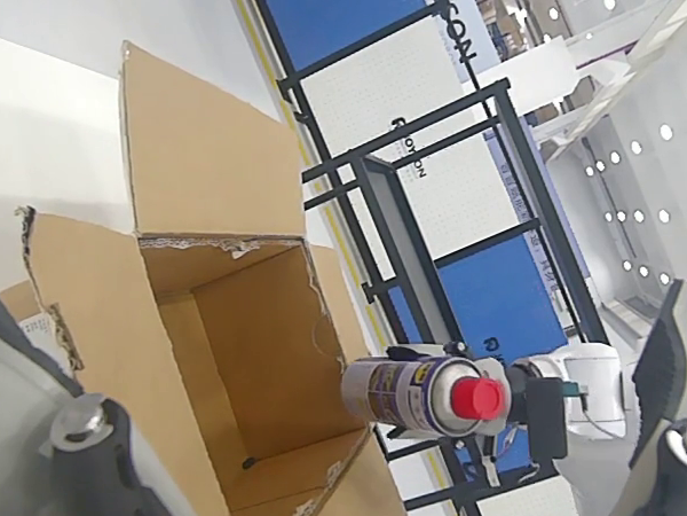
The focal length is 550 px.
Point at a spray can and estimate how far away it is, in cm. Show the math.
Location: (436, 395)
Endpoints: (421, 431), (428, 357)
Size in pixels = √((428 − 421)² + (431 − 357)²) = 74 px
Real size ≈ 6.2 cm
Distance from the camera = focal length × real size ÷ size in pixels = 550 × 6.2 ÷ 74 = 46.1 cm
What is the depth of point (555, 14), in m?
5.798
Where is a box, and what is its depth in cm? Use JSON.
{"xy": [212, 319], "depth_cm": 64.8}
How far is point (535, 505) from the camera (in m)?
3.317
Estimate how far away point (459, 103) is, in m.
1.143
